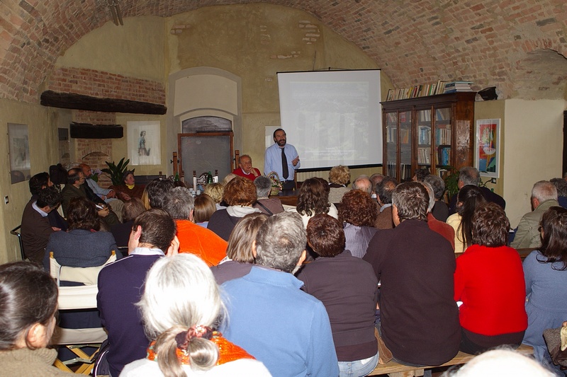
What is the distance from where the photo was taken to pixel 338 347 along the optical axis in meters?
2.83

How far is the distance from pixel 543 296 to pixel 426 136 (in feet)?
21.1

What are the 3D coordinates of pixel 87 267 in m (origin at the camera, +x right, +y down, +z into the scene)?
(-1.31, 0.53, 3.59)

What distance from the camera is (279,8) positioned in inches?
449

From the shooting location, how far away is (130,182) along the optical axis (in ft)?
29.8

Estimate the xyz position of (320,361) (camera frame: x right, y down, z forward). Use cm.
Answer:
(15, 71, 221)

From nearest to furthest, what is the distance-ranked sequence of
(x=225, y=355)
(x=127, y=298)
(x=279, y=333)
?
(x=225, y=355) → (x=279, y=333) → (x=127, y=298)

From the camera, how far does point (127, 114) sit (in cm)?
1083

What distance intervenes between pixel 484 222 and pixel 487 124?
578 centimetres

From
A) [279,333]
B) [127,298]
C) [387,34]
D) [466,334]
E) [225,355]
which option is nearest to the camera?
[225,355]

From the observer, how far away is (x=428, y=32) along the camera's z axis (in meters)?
8.94

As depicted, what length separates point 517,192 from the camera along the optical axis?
836 cm

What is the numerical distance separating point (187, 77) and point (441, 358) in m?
9.51

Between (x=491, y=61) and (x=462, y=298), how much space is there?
5900 millimetres

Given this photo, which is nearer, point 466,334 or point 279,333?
point 279,333

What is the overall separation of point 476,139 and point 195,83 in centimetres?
591

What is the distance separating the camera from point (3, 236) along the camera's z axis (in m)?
6.35

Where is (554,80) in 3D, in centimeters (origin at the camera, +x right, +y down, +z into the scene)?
(411, -164, 815)

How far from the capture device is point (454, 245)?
4559 mm

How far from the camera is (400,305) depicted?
9.74ft

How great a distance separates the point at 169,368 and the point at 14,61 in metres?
6.17

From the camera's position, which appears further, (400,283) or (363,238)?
(363,238)

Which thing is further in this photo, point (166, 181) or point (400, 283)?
point (166, 181)
